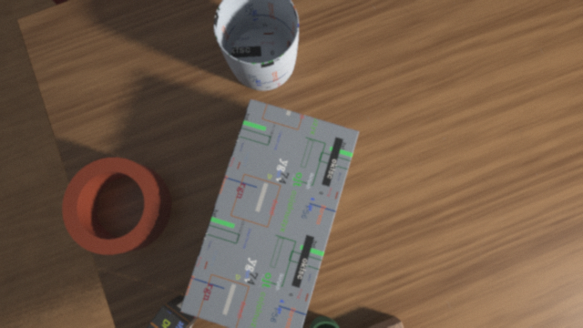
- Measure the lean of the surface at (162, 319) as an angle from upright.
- 90°
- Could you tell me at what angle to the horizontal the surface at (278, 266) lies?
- 0°
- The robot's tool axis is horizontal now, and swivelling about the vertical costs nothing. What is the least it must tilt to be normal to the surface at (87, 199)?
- 0°
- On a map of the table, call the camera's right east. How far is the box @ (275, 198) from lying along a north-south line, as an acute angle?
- 18°
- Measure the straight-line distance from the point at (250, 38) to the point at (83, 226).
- 12 inches
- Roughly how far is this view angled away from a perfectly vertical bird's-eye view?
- 8°
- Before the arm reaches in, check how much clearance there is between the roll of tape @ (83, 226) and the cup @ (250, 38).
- 6 inches
